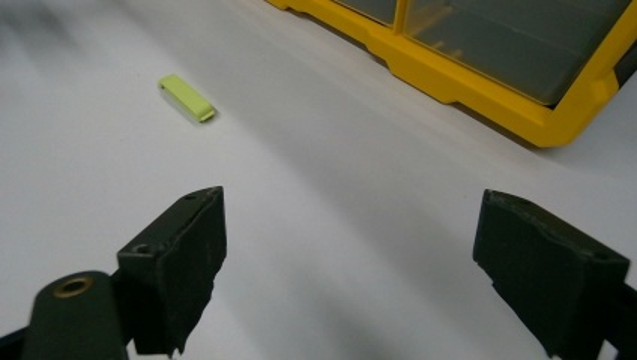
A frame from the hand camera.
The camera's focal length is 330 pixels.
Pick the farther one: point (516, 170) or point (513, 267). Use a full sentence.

Comparing point (513, 267) and point (516, 170), the more distant object is point (516, 170).

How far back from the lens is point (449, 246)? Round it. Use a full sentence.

The camera is separated from point (449, 246) by 0.17 m.

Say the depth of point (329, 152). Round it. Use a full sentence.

From the lens, point (329, 152) is about 0.21 m away.

